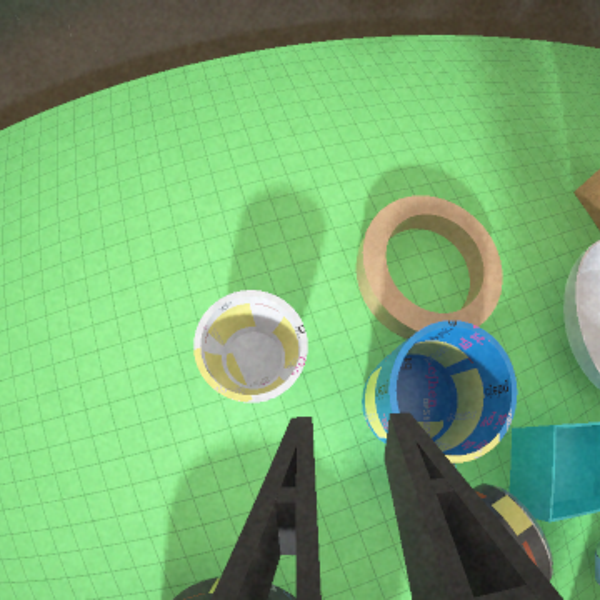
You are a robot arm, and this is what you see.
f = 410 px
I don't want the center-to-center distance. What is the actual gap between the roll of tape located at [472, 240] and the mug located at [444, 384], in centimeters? 0.8 centimeters
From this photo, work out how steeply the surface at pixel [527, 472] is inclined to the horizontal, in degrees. 90°
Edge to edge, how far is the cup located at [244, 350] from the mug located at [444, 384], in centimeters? 4.2 centimeters
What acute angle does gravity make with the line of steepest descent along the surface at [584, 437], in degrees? 90°
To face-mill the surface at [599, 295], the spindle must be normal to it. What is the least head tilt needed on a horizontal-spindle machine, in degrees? 90°
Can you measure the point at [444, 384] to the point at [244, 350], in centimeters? 14.0 centimeters
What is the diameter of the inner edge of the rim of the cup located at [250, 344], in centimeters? 5.5 centimeters
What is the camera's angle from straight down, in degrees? 18°
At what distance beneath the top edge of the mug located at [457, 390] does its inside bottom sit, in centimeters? 7.4 centimeters
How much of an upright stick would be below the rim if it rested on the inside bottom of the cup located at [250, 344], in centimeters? 4.7 centimeters
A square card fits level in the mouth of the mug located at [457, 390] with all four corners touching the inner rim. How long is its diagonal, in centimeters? 6.7 centimeters
